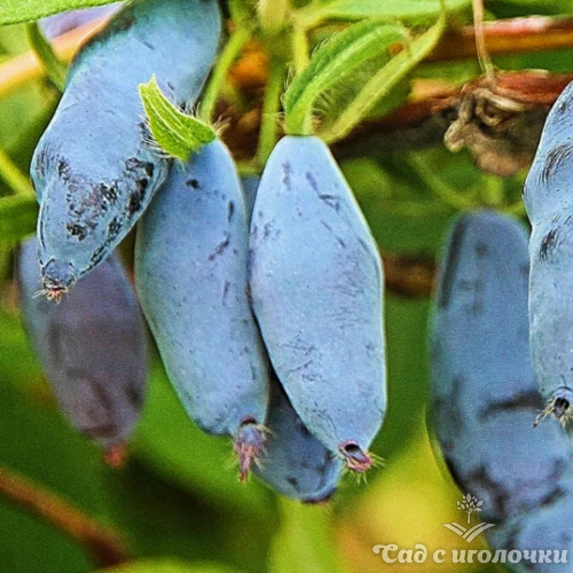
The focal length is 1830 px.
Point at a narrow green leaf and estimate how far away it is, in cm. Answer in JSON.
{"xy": [385, 81], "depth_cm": 15.5}
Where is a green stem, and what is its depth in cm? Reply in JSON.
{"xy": [271, 110], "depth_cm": 16.1}
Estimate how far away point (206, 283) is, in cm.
14.5
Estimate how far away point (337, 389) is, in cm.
13.9
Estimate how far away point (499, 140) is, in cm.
16.4
